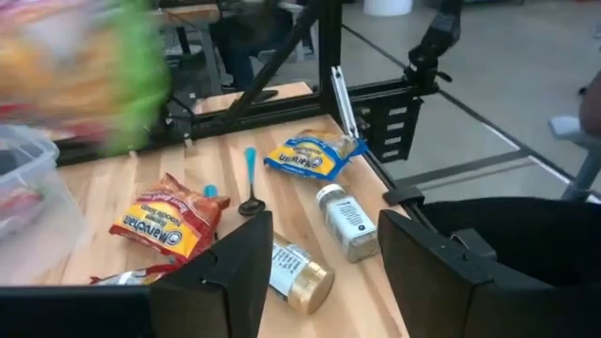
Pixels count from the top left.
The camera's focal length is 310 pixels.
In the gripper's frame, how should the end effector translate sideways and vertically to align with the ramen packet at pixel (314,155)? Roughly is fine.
In the gripper frame, pointing the fingers straight at the ramen packet at pixel (314,155) calls for a shift of 1 cm to the right and 9 cm down.
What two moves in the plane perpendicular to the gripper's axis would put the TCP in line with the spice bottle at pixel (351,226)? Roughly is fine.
The alignment correction needed for the spice bottle at pixel (351,226) in the tool frame is 5 cm to the right and 14 cm down.
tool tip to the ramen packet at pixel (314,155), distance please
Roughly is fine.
My estimate: 39 cm.
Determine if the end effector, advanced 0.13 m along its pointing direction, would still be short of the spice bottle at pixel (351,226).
yep
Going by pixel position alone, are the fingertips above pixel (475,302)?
Yep.
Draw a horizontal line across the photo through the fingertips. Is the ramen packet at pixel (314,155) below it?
Nope.
